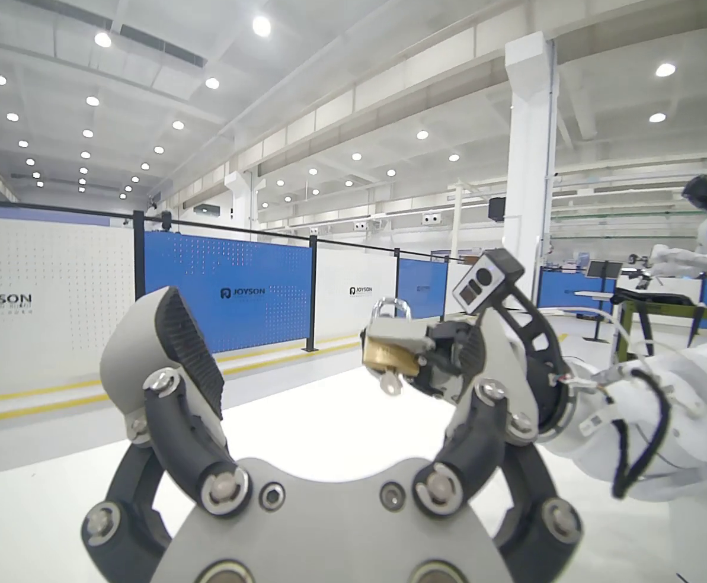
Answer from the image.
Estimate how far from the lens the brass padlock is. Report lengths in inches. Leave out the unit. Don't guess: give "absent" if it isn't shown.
8.7
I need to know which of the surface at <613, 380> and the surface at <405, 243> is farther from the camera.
surface at <405, 243>
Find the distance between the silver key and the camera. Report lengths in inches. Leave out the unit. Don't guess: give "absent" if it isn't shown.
9.3
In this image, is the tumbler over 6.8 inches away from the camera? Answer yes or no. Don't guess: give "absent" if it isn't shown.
absent
